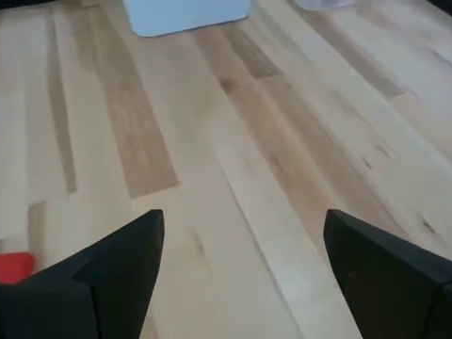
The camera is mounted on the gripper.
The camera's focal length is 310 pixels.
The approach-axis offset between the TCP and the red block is 9.1 centimetres.
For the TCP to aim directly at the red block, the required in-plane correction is 16.7 centimetres left and 9.1 centimetres down.
